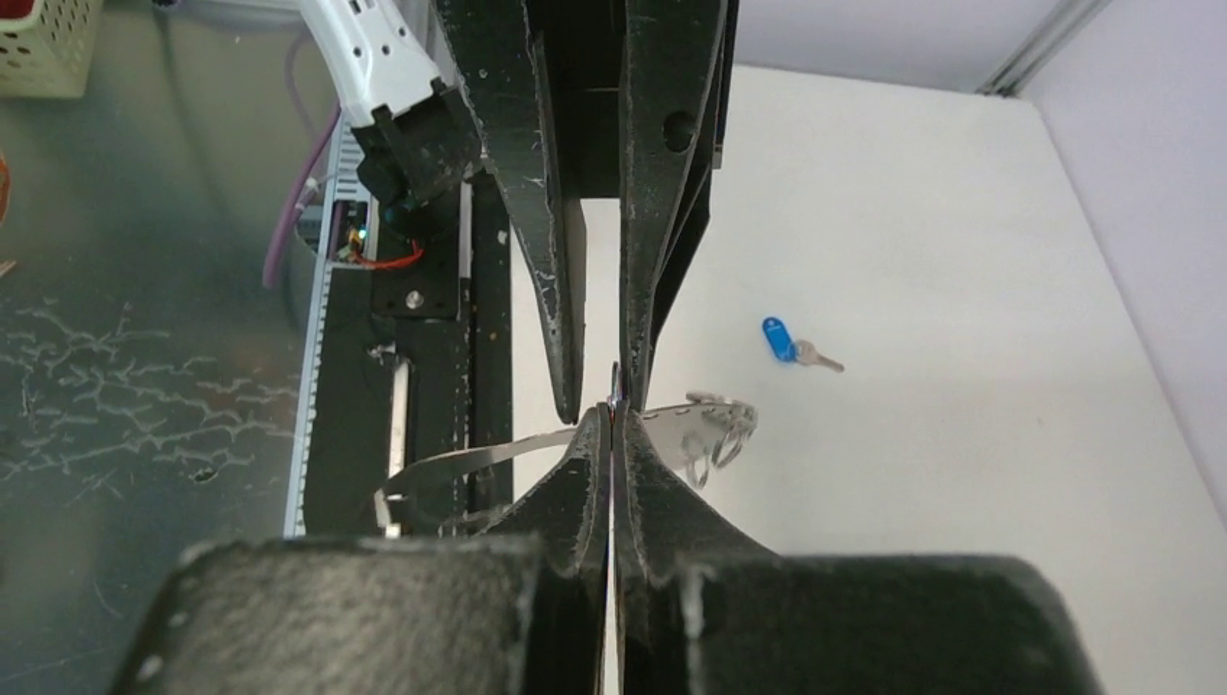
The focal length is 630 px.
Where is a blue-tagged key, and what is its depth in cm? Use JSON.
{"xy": [773, 326], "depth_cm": 59.8}
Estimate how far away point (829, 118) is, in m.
0.743
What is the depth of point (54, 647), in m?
0.389
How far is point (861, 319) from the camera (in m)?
0.631
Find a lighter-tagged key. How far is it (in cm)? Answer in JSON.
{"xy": [811, 358], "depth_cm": 59.8}
